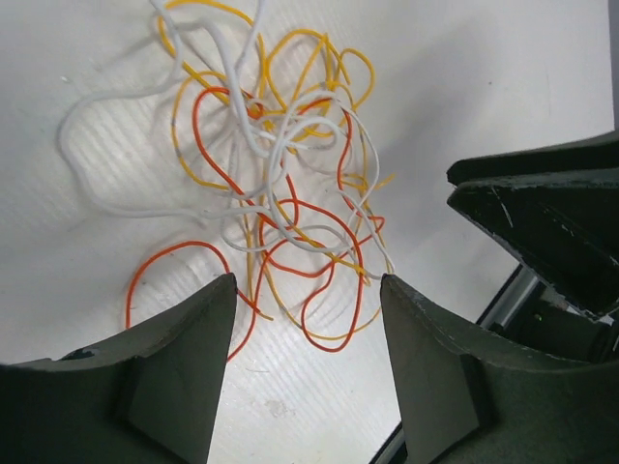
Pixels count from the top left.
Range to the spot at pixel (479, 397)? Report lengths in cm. 6 centimeters
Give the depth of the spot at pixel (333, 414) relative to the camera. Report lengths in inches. 10 inches
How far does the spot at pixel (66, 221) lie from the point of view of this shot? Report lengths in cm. 15 centimeters
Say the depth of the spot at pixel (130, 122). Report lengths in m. 0.15 meters
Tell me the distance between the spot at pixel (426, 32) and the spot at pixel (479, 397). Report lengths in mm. 247 millimeters
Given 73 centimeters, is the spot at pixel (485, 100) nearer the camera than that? Yes
